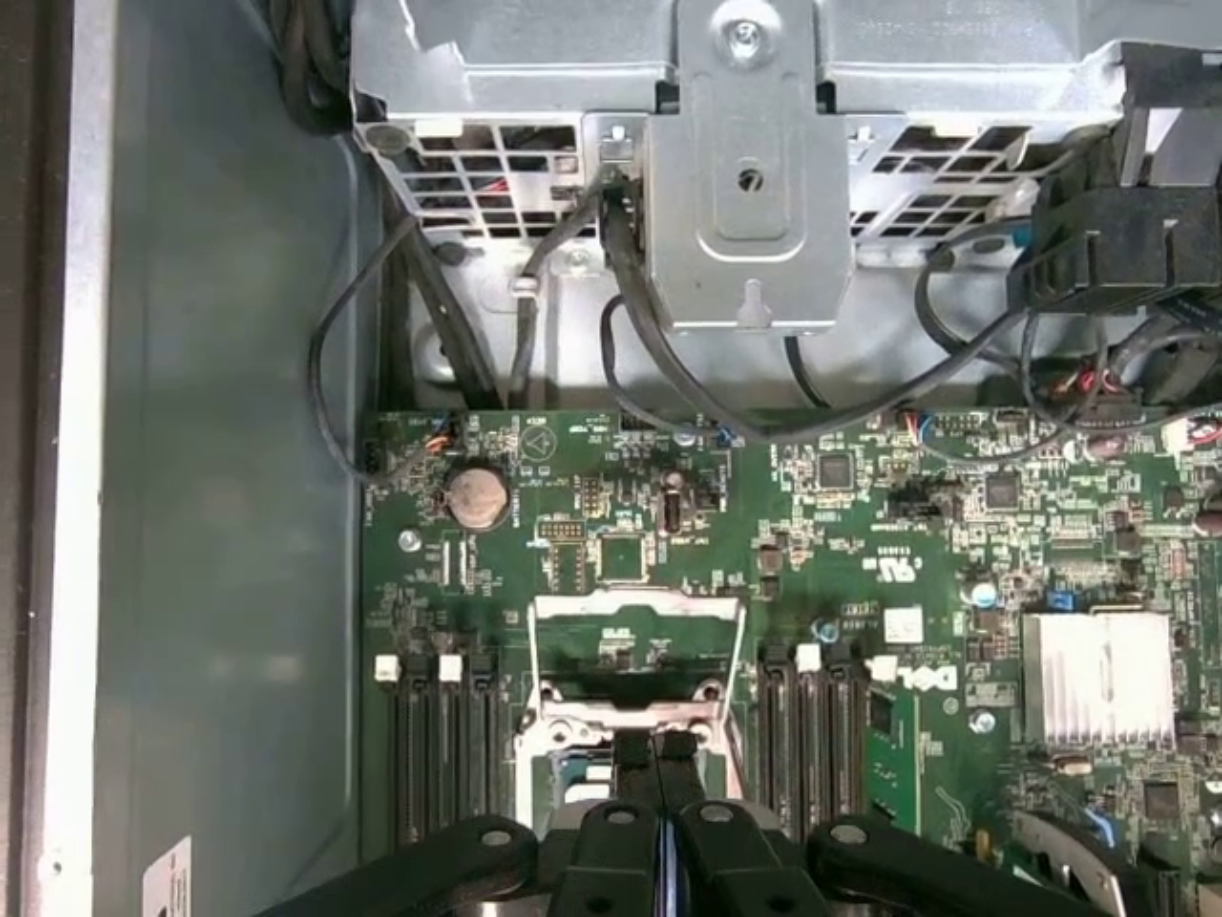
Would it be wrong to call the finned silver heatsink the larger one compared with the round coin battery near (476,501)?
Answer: No.
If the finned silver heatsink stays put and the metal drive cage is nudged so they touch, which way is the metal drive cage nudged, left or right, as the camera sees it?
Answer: Right.
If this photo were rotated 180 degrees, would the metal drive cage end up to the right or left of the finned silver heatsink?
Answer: Right.
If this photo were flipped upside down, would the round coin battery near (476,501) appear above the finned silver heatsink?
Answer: No.
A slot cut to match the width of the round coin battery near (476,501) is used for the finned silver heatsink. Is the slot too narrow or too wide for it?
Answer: Too narrow.
